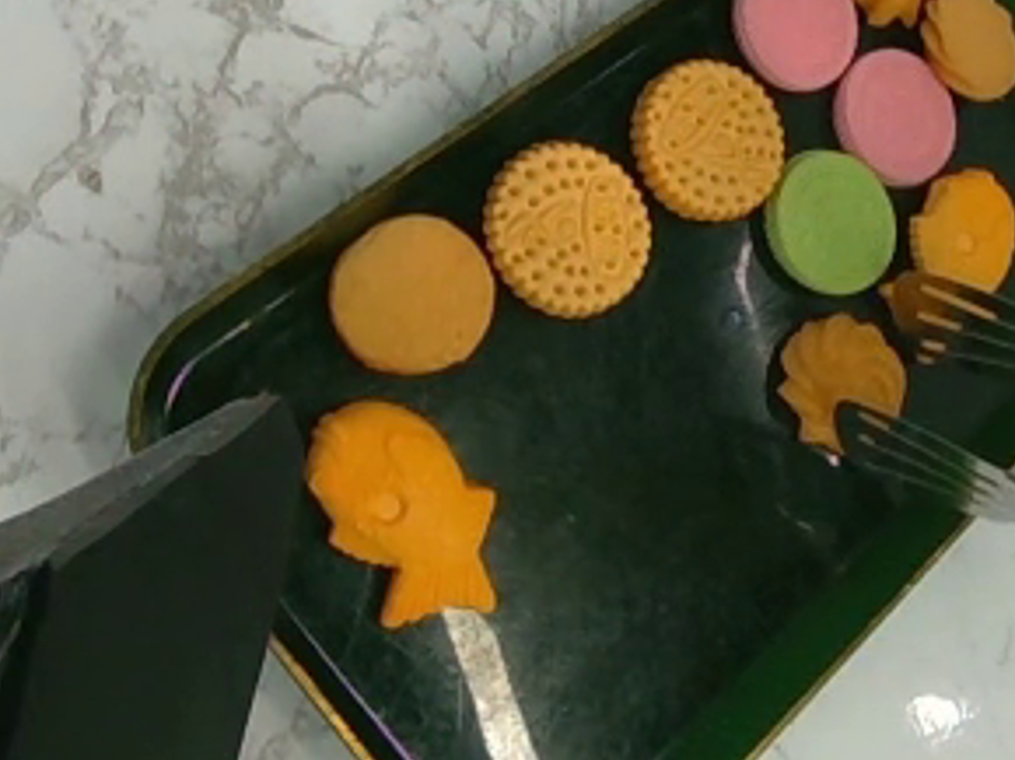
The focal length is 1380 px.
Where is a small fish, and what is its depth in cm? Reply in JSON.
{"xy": [386, 478], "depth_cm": 33.4}
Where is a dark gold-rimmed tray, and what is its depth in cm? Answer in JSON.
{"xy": [691, 565], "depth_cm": 38.7}
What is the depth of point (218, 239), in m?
0.344
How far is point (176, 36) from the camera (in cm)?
34.8
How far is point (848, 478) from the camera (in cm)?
41.7
